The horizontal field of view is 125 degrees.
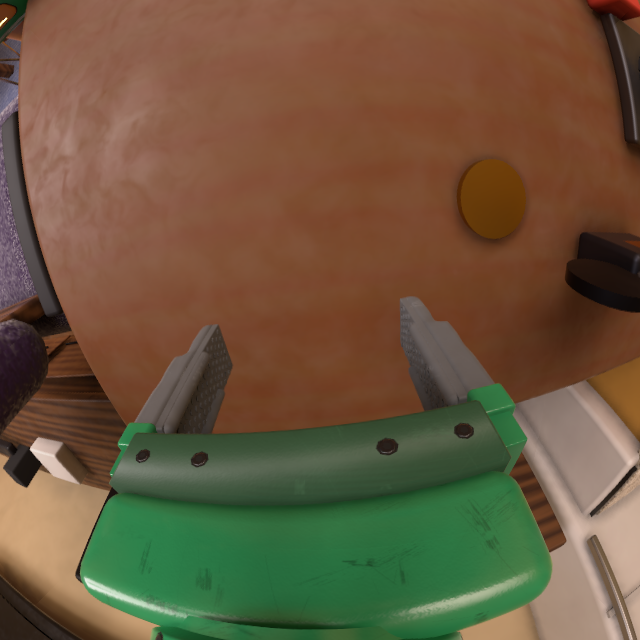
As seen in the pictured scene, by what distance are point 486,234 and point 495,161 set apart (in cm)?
6.7

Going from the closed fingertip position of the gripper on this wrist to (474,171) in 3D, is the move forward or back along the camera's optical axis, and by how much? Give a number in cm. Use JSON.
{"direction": "forward", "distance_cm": 4.4}

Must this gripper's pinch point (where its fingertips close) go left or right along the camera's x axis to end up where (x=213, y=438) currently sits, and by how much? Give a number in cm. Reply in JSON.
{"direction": "left", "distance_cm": 2.2}

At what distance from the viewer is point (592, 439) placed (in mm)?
464

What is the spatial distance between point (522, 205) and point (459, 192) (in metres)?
0.068

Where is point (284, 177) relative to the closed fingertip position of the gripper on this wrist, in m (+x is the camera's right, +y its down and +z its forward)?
(-0.023, -0.120, 0.057)

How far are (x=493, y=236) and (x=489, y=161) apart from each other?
67 millimetres

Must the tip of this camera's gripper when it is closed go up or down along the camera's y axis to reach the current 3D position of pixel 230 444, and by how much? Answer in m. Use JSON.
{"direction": "down", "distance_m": 0.022}

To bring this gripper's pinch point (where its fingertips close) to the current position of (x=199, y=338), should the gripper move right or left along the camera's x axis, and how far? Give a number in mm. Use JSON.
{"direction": "left", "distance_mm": 55}

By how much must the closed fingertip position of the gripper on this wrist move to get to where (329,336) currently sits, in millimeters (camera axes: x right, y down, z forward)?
(14, 8, 123)

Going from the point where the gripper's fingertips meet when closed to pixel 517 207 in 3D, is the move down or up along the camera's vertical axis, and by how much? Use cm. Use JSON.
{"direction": "up", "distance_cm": 10.9}

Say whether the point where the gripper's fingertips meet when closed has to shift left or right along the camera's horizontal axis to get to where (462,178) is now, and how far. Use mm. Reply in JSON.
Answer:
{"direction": "right", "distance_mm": 124}

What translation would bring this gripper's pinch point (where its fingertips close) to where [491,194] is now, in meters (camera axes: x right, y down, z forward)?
(0.152, -0.115, 0.052)

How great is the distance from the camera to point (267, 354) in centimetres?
28.6

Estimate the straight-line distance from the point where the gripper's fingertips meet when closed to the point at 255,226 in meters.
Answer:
0.123

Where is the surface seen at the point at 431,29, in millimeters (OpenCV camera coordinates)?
(93, -243, 144)

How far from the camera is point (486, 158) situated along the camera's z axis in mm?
198

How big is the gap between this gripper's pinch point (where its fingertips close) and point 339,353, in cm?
13.7

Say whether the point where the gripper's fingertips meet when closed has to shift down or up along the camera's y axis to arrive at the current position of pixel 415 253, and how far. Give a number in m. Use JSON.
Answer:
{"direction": "up", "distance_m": 0.065}

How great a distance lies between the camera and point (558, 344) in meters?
0.288
